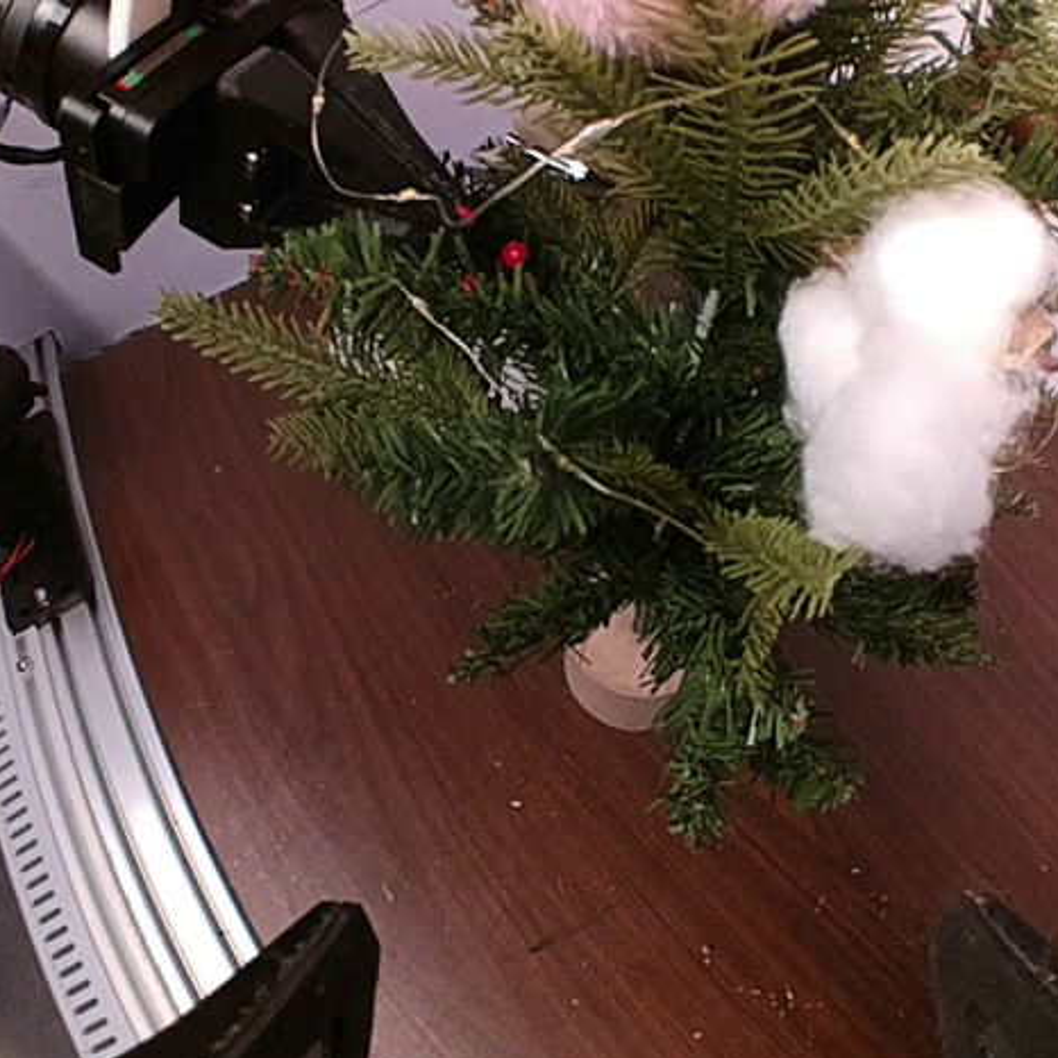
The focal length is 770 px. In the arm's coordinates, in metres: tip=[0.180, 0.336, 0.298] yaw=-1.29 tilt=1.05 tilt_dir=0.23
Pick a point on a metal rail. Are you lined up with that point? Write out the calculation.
Metal rail: at (66, 752)
Where the gripper would land, going straight down: (601, 1008)
Gap right in the picture ~ -0.317 m
Gap up in the picture ~ 0.099 m
Picture right, in the arm's axes = (cos(yaw), sin(yaw)) = (cos(-1.29), sin(-1.29)) = (0.277, -0.961)
Picture up, in the arm's axes = (-sin(yaw), cos(yaw)) = (0.961, 0.277)
Move = gap right * picture right + gap up * picture up = -0.317 * (0.277, -0.961) + 0.099 * (0.961, 0.277) = (0.007, 0.332) m
Target = tip + move = (0.180, 0.336) + (0.007, 0.332) = (0.187, 0.668) m
Distance to move = sqrt(0.007**2 + 0.332**2) = 0.332 m
Lined up (within 0.02 m)? 0.332 >= 0.02, so no
